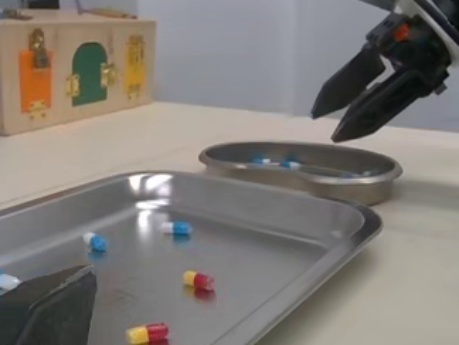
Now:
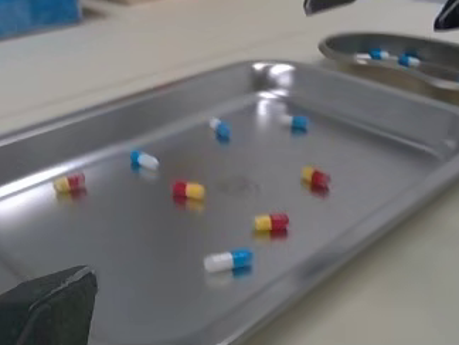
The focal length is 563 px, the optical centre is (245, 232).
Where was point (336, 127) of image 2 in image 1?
[220, 230]
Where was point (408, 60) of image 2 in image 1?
[289, 164]
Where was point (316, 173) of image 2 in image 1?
[199, 277]
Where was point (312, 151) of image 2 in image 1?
[195, 255]
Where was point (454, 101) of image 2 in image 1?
[335, 195]
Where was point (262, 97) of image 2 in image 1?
[143, 208]
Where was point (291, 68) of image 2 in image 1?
[170, 177]
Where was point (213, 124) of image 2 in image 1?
[87, 238]
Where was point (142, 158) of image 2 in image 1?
[1, 279]
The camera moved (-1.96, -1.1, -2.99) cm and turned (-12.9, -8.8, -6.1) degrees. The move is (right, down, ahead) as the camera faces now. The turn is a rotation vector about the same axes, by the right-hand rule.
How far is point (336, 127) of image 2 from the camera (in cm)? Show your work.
Match in image 1: (220, 230)
Lens distortion: small
Without the rotation = (220, 230) rotated by (12.9, 8.8, 6.1) degrees = (315, 103)
Parallax in y = 103 - 127 = -24 px
Pixels from centre = 103 - 232 = -129 px
Depth = (focal length × move down - pixels from centre × move ahead) / parallax = (563 × (-1.1) - (-129) × (-2.99)) / (-24) = (-619.3 - 385.71) / (-24) = -1005.01 / (-24) = 41.9 cm
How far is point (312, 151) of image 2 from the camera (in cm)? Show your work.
Match in image 1: (195, 255)
Lens distortion: small
Without the rotation = (195, 255) rotated by (12.9, 8.8, 6.1) degrees = (286, 126)
Parallax in x = 286 - 312 = -26 px
Pixels from centre = 286 - 245 = 41 px
Depth = (focal length × move right - pixels from centre × move ahead) / parallax = (563 × (-1.96) - 41 × (-2.99)) / (-26) = (-1103.48 - (-122.59)) / (-26) = -980.89 / (-26) = 37.7 cm
